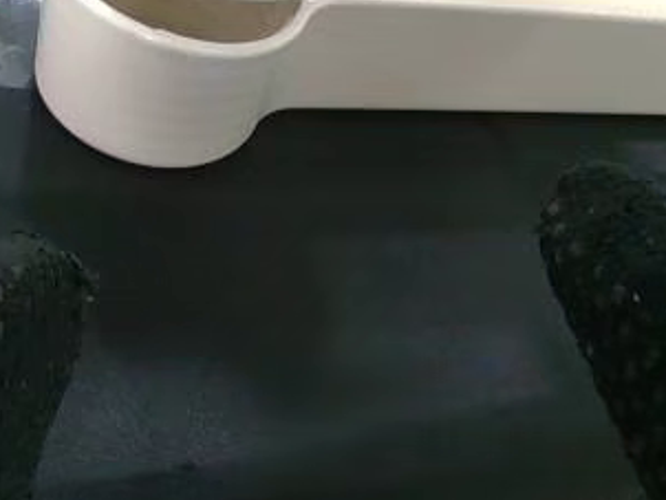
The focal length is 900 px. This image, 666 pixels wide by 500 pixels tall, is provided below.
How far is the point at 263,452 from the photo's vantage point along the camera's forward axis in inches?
6.53

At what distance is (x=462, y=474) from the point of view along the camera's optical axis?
0.184 m

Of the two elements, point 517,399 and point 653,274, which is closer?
point 653,274

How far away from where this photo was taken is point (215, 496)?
15.9 centimetres

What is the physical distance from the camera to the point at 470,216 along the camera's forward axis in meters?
0.218

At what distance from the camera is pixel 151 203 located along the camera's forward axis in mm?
187

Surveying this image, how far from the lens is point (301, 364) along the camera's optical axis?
0.180 meters

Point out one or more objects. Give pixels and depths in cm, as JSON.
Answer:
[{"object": "round corner socket", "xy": [146, 60], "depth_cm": 17.3}]

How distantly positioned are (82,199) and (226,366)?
4.6 cm

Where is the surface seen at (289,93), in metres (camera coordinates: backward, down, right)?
(-0.212, -0.037, -0.010)

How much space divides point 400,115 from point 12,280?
0.525 feet

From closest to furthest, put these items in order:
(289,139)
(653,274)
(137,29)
(653,274) < (137,29) < (289,139)

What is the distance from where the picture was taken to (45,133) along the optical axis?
0.189 meters

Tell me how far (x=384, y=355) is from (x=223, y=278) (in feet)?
0.121

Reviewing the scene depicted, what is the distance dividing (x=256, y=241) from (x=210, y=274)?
0.045ft

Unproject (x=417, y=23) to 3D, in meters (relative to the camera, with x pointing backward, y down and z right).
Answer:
(-0.209, -0.053, 0.020)

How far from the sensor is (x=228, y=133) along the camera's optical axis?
0.195 m

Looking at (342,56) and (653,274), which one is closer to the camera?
(653,274)
